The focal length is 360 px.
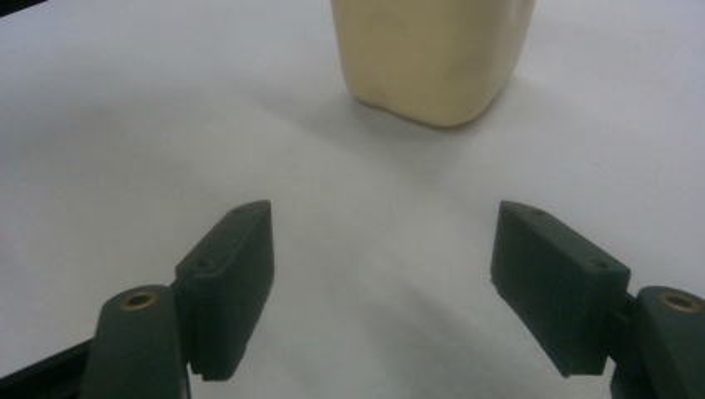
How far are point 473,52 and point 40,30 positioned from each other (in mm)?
412

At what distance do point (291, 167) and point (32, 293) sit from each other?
4.95 inches

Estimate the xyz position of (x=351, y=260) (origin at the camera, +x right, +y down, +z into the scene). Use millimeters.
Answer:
(0, 25, 149)

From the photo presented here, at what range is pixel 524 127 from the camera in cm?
19.0

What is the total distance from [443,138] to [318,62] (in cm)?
11.6

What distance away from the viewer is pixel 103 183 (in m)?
0.196

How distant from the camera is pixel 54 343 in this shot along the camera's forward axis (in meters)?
0.139

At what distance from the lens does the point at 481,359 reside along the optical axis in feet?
0.393

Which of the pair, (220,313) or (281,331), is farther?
(281,331)

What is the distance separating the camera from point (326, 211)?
0.167m

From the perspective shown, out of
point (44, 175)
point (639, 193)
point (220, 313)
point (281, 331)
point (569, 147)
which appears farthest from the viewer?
point (44, 175)

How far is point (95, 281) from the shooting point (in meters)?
0.156

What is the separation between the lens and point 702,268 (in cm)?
13.2

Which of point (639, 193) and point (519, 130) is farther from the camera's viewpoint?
point (519, 130)

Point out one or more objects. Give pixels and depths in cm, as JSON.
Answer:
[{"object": "cup", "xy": [433, 59], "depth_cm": 15.7}]

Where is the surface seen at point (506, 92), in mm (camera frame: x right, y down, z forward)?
(90, -63, 210)

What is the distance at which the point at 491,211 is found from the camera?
15.7cm

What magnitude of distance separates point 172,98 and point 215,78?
3.2cm
